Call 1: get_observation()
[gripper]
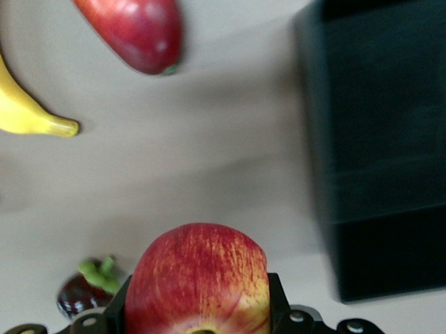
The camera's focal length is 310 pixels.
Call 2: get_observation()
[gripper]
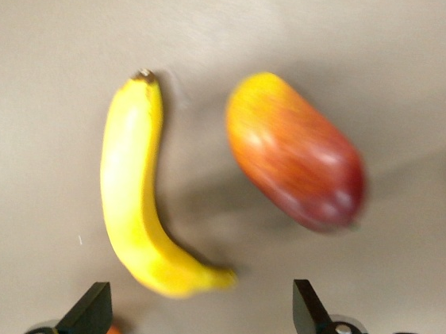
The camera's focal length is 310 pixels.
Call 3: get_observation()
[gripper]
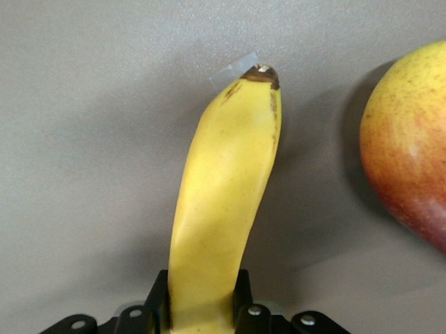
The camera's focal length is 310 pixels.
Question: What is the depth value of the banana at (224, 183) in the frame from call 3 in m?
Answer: It's about 0.117 m away.

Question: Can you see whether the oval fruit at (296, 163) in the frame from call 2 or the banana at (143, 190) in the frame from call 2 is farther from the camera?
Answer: The banana sits farther back.

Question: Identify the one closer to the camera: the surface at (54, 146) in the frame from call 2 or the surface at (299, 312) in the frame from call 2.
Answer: The surface at (299, 312) in the frame from call 2 is the nearer one.

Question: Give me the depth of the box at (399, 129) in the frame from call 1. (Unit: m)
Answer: Close to 0.292 m.

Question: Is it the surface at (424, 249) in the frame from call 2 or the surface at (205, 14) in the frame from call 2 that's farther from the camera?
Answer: The surface at (424, 249) in the frame from call 2 sits farther back.

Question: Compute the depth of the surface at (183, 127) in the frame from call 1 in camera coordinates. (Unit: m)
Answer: It's 0.292 m away.

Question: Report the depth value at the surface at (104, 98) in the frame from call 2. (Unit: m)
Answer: The surface at (104, 98) in the frame from call 2 sits about 0.233 m away.

